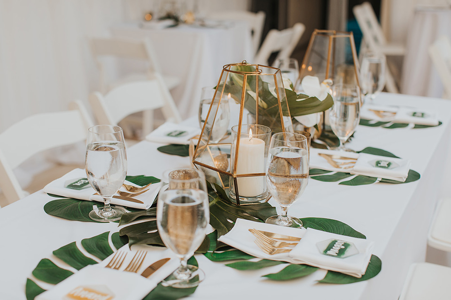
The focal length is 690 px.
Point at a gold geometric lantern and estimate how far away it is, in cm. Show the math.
Pixel: (247, 131)
Endpoints: (230, 197), (258, 65)
Apparent span = sqrt((258 - 230)^2 + (197 - 65)^2) = 135 px
Actual span: about 25.1 cm
Depth = focal length * actual span / apparent span = 690 * 25.1 / 135 = 128.3 cm
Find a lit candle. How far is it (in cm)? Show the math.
Pixel: (251, 166)
Endpoints: (250, 196), (251, 129)
Apparent span = sqrt((251 - 250)^2 + (196 - 129)^2) = 67 px
Actual span: about 11.9 cm
Depth = focal length * actual span / apparent span = 690 * 11.9 / 67 = 122.6 cm
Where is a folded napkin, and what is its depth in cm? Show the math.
Pixel: (302, 248)
Endpoints: (221, 236), (369, 259)
Apparent span = sqrt((369 - 221)^2 + (259 - 236)^2) = 150 px
Actual span: about 23.5 cm
Depth = focal length * actual span / apparent span = 690 * 23.5 / 150 = 108.1 cm
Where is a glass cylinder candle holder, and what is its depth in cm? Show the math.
Pixel: (249, 162)
Endpoints: (247, 202), (251, 124)
Apparent span = sqrt((251 - 247)^2 + (202 - 124)^2) = 78 px
Actual span: about 13.9 cm
Depth = focal length * actual span / apparent span = 690 * 13.9 / 78 = 123.0 cm
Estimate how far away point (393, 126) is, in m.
1.74
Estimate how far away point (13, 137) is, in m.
1.59
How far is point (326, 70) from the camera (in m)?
1.66
